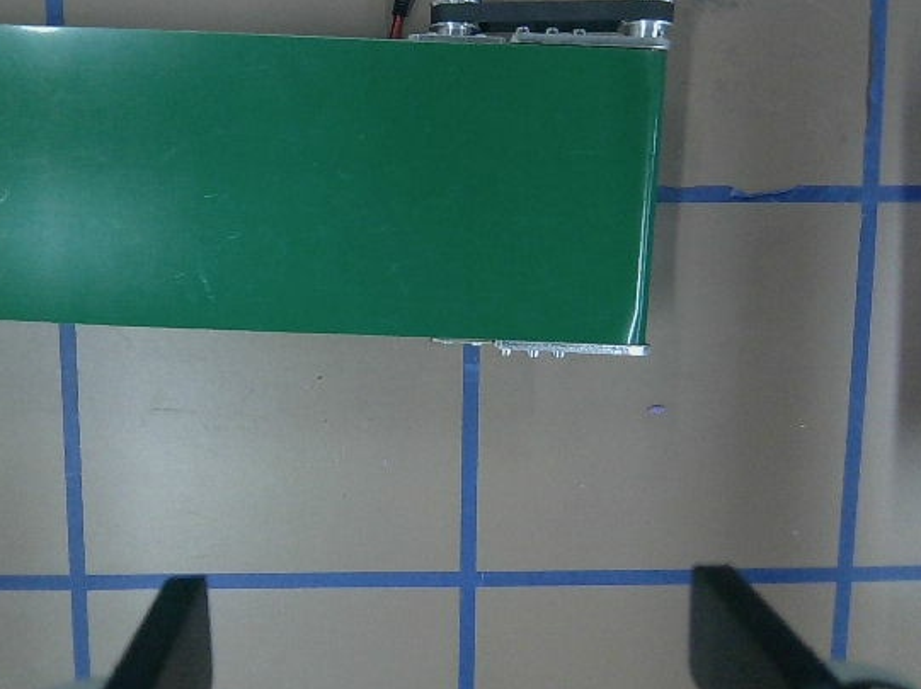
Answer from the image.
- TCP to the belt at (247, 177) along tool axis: 25.5 cm
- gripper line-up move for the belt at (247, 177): left: 8.4 cm / up: 9.6 cm
